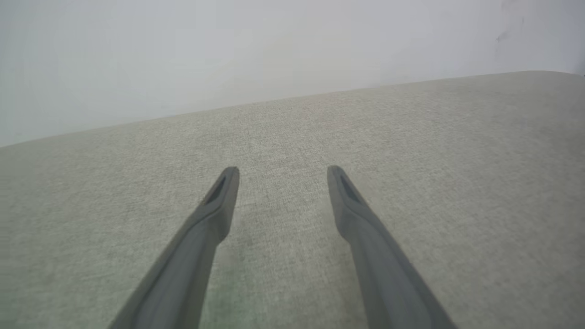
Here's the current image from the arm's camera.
I want to know how far pixel (198, 24) is from the camera. Tell me briefly.
=> 0.308 meters from the camera.
Checking: how far is pixel (375, 237) from my camera right now? Tell me briefly.
=> About 0.067 meters from the camera.
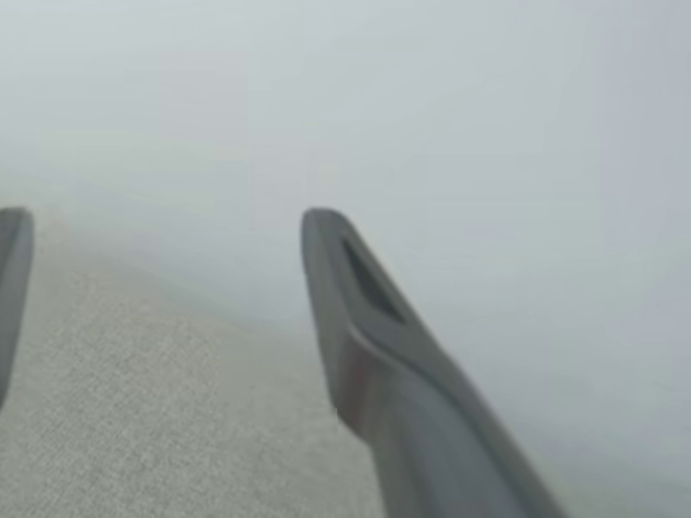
I want to know how far pixel (401, 451) is from the camera. Tell me briefly.
=> 0.079 meters from the camera.
Checking: how far is pixel (623, 449) from my camera right now? Tell me briefly.
=> About 0.618 meters from the camera.
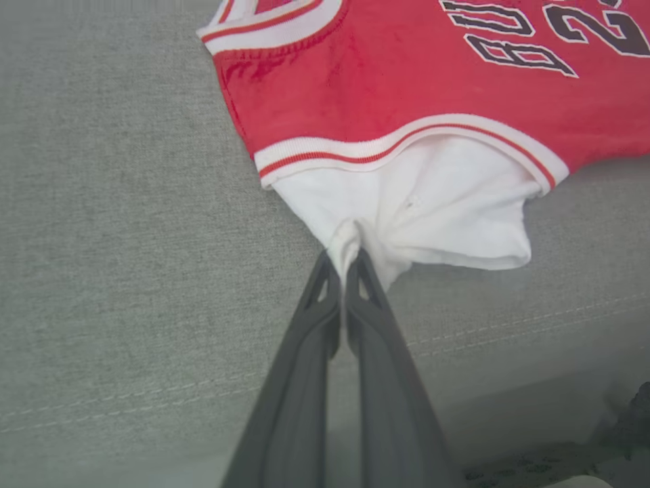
I want to know how far pixel (348, 122) is from the camera. Tell me briefly.
=> 0.169 meters from the camera.
Checking: how far is pixel (234, 102) from my camera right now? Tell me briefly.
=> About 0.173 meters from the camera.
